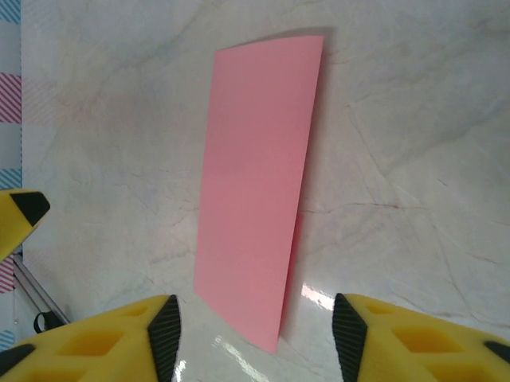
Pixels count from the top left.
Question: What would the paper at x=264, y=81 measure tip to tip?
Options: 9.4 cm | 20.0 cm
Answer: 20.0 cm

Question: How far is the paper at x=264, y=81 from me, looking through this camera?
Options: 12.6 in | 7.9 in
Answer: 7.9 in

